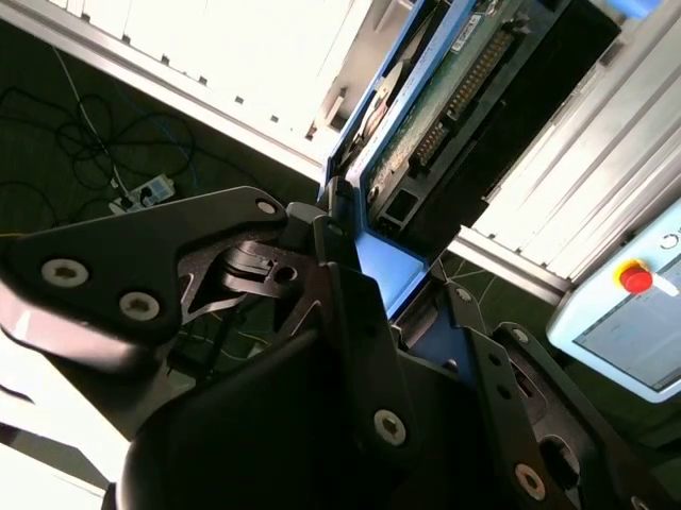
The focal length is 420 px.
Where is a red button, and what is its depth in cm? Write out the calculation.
Position in the image: (634, 278)
Edges: (626, 270), (646, 289)
Size in the image = √((646 − 626)² + (289 − 270)²) = 28 px
Real size ≈ 2.9 cm
Distance = focal length × real size ÷ size in the image = 420 × 2.9 ÷ 28 = 43.5 cm
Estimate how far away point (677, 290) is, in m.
0.48
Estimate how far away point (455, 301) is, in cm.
12.2
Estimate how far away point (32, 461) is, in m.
0.29
